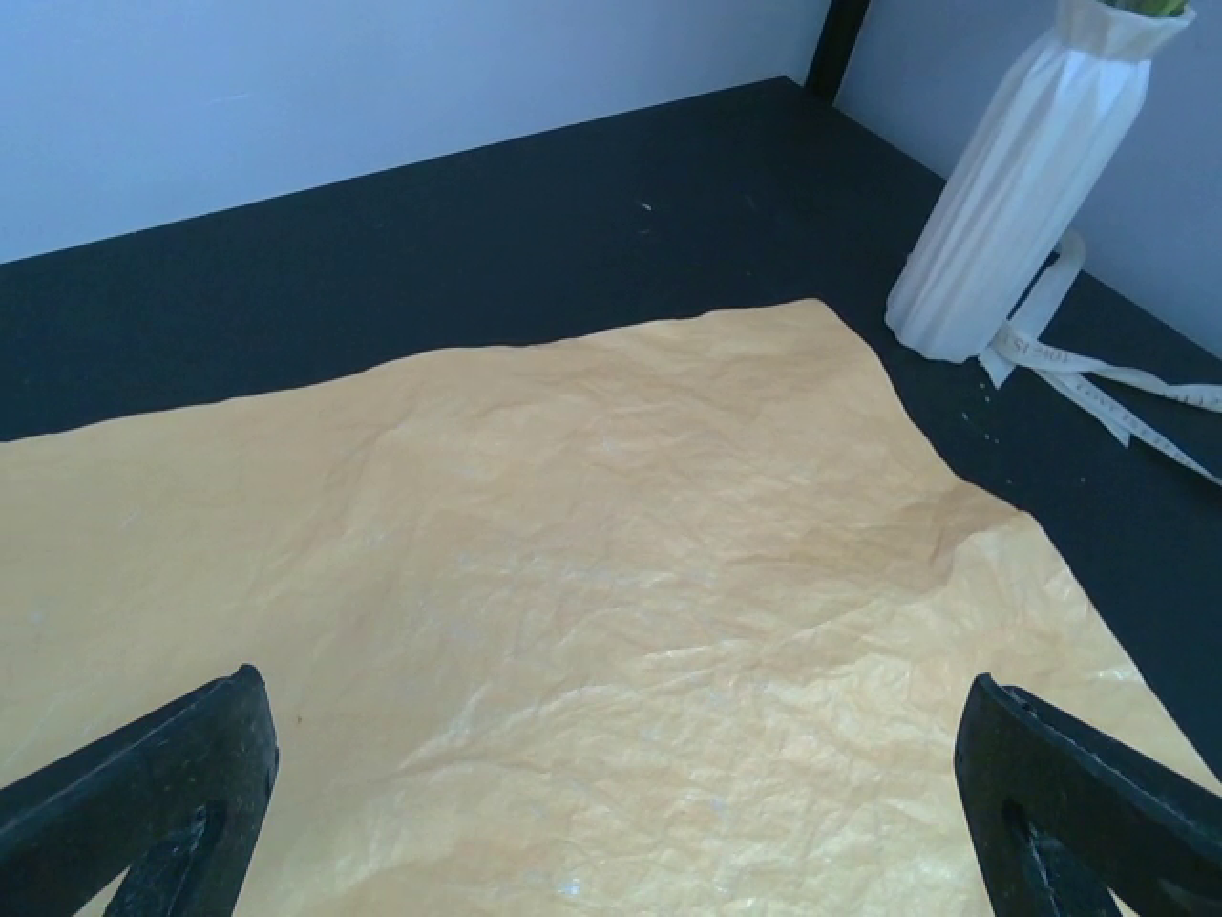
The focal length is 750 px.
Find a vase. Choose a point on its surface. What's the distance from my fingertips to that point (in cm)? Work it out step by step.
Where the fingertips would meet: at (619, 722), depth: about 9.6 cm
Vase: at (1066, 104), depth: about 41.6 cm
Forward = object depth - fingertip depth = 41.6 - 9.6 = 32.0 cm
Right of the fingertips: about 25.3 cm
Down from the fingertips: about -23.5 cm
Distance = sqrt(forward^2 + right^2 + down^2) = sqrt(32.0^2 + 25.3^2 + (-23.5)^2) = 47.1 cm
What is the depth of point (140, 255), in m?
0.527
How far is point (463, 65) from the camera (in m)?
0.606
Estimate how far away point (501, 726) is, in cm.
35.3
